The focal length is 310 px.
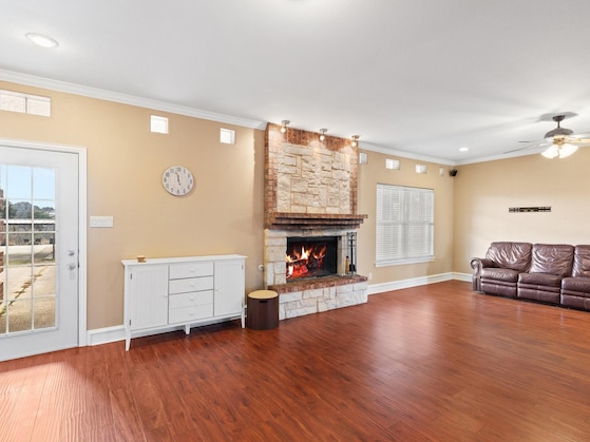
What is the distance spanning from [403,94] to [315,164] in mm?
1911

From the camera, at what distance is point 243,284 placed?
4267 mm

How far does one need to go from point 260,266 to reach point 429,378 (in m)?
2.79

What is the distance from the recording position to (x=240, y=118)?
4584 mm

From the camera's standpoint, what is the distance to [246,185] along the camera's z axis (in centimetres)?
469

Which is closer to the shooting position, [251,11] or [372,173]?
[251,11]

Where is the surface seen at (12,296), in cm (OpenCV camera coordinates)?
(-291, 78, 331)

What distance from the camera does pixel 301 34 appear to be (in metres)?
2.48

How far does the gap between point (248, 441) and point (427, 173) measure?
262 inches

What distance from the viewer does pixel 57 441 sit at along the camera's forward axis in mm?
2054

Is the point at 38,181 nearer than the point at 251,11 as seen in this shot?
No

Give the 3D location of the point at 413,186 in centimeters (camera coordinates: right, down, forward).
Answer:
(263, -78, 679)

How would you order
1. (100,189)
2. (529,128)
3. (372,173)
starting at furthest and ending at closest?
(372,173), (529,128), (100,189)

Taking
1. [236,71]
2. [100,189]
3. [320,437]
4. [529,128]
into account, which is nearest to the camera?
[320,437]

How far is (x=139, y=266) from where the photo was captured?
11.7ft

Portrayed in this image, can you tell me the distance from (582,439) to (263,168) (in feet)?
14.4

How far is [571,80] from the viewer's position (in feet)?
10.3

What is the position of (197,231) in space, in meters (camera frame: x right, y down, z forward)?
(-1.32, 0.14, 4.30)

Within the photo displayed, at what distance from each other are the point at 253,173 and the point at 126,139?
1707mm

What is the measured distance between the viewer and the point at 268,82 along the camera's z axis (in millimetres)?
3398

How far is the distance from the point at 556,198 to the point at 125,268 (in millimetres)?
7618

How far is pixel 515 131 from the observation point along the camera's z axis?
497 cm
